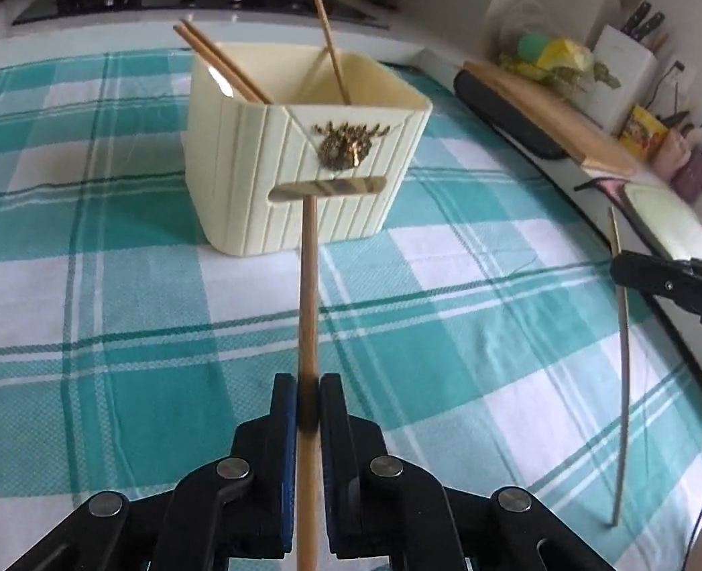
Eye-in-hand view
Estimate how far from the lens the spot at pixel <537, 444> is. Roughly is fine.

27 cm

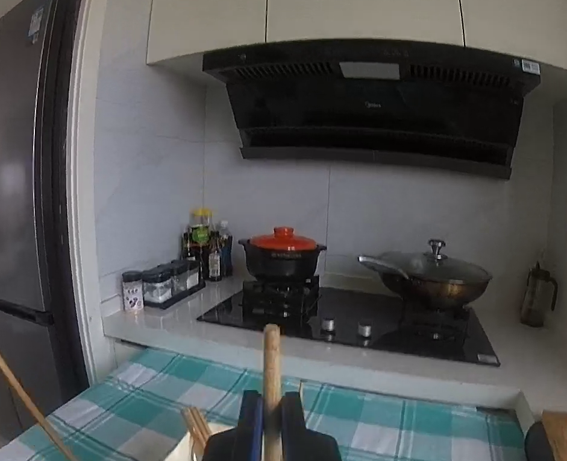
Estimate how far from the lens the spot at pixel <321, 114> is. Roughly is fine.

109 cm

